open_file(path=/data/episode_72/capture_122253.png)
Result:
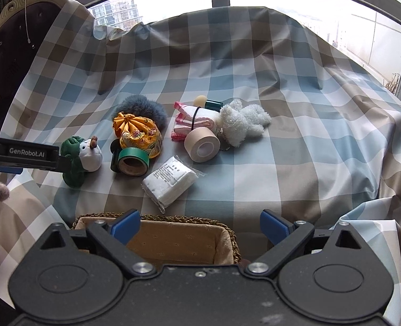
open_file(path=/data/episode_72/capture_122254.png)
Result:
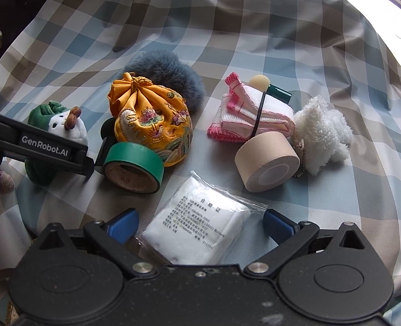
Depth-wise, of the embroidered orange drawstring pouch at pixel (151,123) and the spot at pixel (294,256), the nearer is the spot at pixel (294,256).
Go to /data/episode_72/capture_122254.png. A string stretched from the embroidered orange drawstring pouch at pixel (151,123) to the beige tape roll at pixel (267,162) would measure 3 inches.
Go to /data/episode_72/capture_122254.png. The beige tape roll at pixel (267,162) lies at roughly 5 inches from the camera.
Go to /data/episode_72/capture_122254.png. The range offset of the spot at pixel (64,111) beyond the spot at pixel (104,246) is 4 inches.
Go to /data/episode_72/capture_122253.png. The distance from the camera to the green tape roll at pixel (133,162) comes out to 11 inches.
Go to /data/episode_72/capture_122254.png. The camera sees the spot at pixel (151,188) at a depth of 6 inches.
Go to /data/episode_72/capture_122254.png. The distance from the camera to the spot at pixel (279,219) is 4 inches.
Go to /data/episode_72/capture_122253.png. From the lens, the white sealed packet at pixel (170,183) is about 10 inches away.
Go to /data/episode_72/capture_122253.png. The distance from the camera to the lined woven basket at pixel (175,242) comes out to 10 inches.
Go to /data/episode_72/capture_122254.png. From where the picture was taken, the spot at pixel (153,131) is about 6 inches away.
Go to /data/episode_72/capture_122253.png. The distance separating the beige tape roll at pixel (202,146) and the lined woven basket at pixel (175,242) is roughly 5 inches.
